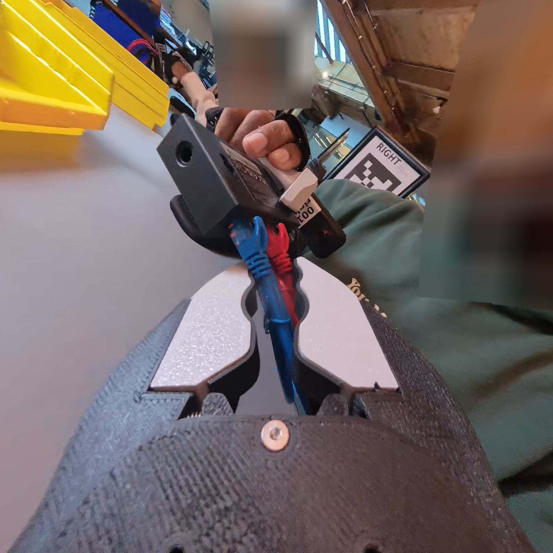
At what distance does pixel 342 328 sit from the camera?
0.268ft

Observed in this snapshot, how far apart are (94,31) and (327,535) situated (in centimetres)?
105.0

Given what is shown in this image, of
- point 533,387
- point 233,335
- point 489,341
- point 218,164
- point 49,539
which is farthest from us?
point 489,341

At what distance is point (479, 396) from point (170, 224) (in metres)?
0.427

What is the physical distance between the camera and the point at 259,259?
108 millimetres

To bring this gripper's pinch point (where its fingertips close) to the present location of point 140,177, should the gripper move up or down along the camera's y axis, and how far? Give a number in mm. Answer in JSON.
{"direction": "up", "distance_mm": 157}

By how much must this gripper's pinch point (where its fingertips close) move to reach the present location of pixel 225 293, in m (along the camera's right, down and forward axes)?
(-0.021, 0.016, -0.047)

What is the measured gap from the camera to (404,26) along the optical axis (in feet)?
11.851

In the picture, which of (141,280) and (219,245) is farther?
(219,245)

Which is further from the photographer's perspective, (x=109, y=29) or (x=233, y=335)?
(x=109, y=29)

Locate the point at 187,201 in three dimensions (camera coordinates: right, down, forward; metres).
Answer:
(-0.041, -0.035, 0.108)

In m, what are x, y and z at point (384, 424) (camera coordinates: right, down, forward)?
(0.026, 0.035, 0.056)

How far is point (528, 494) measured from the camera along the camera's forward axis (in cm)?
18.2

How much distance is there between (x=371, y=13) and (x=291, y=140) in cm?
560.1

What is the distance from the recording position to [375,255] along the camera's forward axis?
339 mm

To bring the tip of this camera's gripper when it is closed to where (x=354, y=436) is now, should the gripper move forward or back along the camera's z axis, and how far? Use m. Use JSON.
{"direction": "back", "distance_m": 0.095}

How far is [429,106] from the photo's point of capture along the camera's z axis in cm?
449.0

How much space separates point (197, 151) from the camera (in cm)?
10.5

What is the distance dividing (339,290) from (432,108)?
6.225m

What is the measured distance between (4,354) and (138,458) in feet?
0.559

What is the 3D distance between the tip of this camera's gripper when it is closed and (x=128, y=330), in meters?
0.155

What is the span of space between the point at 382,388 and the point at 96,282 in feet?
0.811

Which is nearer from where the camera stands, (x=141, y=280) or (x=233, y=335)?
(x=233, y=335)

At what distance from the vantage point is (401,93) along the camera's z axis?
15.812 ft

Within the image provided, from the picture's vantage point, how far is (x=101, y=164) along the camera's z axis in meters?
0.339

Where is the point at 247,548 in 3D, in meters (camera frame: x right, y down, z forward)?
(-0.005, 0.043, 0.037)

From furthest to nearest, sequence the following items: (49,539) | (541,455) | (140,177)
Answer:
(140,177)
(541,455)
(49,539)
